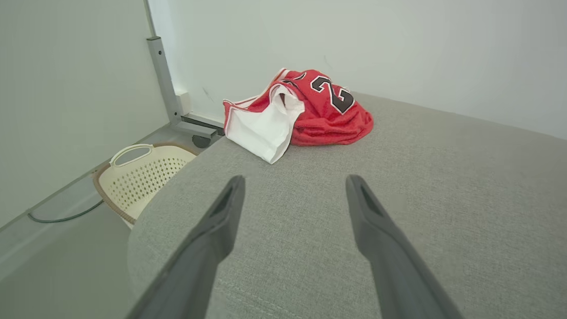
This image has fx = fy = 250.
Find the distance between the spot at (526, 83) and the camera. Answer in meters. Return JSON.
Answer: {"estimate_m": 0.540}
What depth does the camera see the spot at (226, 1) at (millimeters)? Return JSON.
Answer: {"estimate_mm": 773}
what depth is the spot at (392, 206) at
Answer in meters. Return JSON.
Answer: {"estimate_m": 0.273}
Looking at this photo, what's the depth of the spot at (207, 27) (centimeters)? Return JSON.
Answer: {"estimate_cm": 84.4}
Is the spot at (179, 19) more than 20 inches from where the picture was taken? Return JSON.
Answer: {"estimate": true}
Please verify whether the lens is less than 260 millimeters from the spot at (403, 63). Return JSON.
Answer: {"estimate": false}
